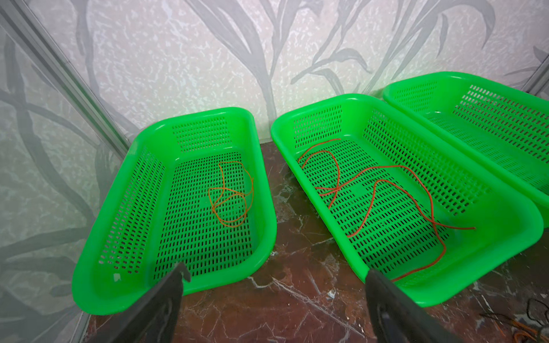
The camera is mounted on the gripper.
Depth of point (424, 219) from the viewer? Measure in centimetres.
34.5 cm.

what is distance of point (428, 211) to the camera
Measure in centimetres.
35.4 cm.

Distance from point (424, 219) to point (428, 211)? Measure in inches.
0.8 in.

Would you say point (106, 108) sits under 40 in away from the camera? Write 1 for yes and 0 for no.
1

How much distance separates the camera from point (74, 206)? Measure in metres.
0.366 m.

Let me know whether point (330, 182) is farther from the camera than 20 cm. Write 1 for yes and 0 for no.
1

